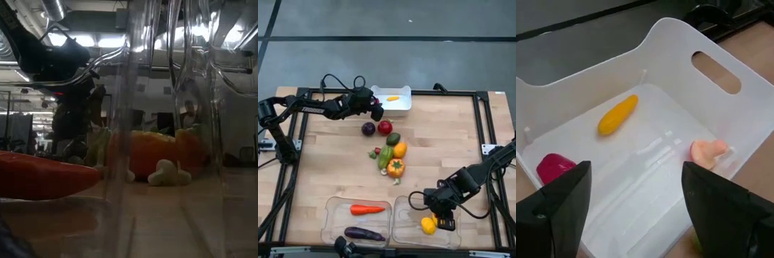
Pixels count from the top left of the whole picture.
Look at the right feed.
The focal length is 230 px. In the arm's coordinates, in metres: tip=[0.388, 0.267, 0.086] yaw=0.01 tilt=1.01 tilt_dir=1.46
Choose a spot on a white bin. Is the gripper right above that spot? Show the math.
White bin: pixel (744, 94)
Going straight down, the gripper lands at: (610, 226)
Offset right in the image ≈ 0.113 m
Offset up in the image ≈ 0.103 m
Image right, in the arm's axes = (cos(yaw), sin(yaw)) = (cos(0.01), sin(0.01)) = (1.000, 0.010)
Image up, in the arm's axes = (-sin(yaw), cos(yaw)) = (-0.010, 1.000)
Move = offset right × image right + offset up × image up = 0.113 × (1.000, 0.010) + 0.103 × (-0.010, 1.000) = (0.112, 0.104) m
New position = tip + move = (0.388, 0.267) + (0.112, 0.104) = (0.500, 0.371) m
Length of the move = √(0.112² + 0.104²) = 0.153 m
Lined up (within 0.02 m)? 0.153 ≥ 0.02, so no
